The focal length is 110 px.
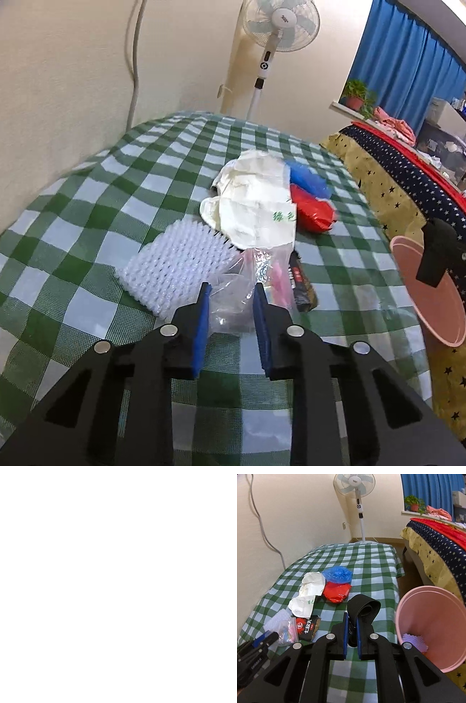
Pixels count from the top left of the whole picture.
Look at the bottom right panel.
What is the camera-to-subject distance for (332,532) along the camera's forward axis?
89.7 centimetres

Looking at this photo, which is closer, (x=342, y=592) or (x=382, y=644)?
(x=382, y=644)

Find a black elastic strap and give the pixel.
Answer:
[364,609]

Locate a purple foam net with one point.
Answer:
(415, 641)

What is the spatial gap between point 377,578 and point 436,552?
0.345 m

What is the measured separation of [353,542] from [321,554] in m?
1.044

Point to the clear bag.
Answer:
(288, 632)

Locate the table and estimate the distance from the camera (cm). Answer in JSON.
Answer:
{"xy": [369, 558], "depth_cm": 40.4}

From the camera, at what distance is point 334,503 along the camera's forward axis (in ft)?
2.763

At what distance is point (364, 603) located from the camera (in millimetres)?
111

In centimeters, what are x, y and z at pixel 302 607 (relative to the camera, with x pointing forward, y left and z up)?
(25.6, 12.5, -4.8)

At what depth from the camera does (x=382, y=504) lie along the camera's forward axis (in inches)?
41.23

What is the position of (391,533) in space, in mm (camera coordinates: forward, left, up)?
(1322, -567, 774)

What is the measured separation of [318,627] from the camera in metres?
0.222

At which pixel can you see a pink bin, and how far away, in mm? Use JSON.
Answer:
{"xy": [434, 629], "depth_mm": 297}

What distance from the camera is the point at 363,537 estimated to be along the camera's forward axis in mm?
1268

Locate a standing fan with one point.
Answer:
[355, 484]

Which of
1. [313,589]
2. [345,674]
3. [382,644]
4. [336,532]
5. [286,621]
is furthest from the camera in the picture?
[336,532]

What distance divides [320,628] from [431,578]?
515mm

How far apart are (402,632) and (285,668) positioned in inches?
16.42

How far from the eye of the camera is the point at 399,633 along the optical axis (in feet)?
0.616

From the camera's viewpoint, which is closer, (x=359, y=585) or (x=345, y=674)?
(x=345, y=674)

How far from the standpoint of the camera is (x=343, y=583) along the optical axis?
0.282 meters
